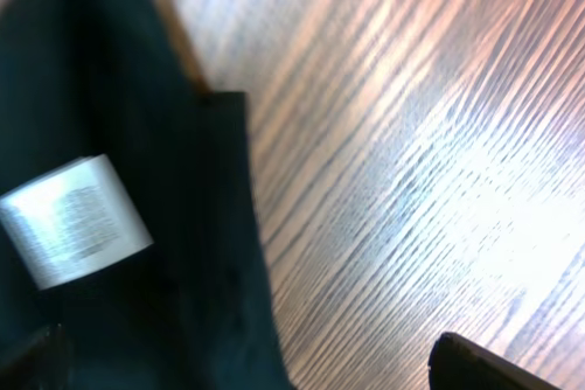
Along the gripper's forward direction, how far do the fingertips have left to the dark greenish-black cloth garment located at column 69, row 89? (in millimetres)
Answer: about 98 millimetres
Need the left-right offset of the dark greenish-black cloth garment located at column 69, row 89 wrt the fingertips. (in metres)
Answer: left: 0.079 metres
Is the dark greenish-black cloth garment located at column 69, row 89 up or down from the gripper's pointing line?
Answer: up
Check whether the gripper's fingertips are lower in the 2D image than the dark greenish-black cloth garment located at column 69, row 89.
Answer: yes
